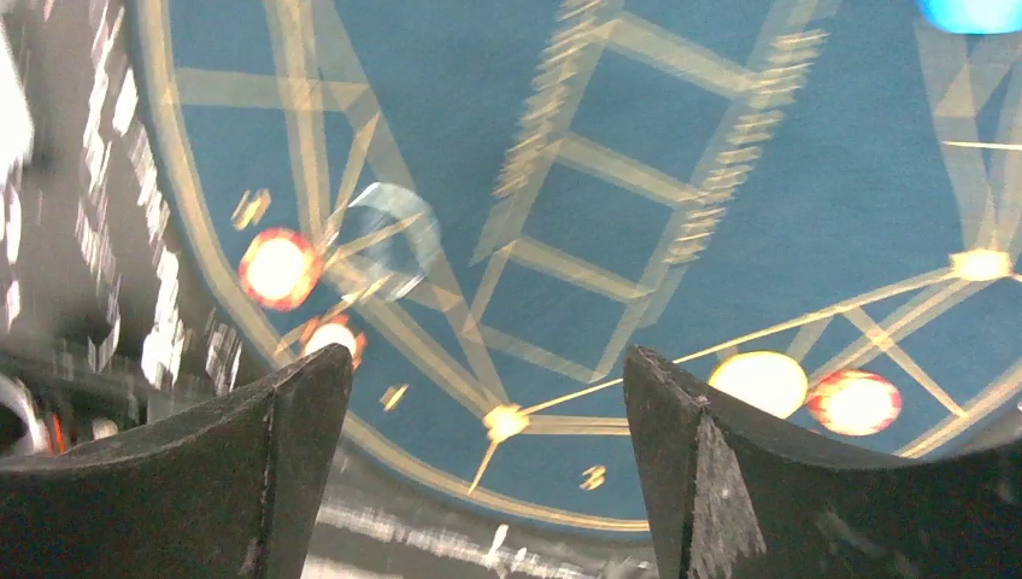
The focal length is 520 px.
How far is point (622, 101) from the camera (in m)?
0.28
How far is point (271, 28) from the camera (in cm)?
28.0
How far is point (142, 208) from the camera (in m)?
0.33
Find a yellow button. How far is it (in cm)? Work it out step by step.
Location: (758, 381)
Edges: (724, 359), (805, 397)
Apparent size = sqrt((805 - 724)^2 + (397 - 359)^2) = 89 px
True size: about 5.7 cm
Depth = focal length * true size / apparent size = 520 * 5.7 / 89 = 33.3 cm
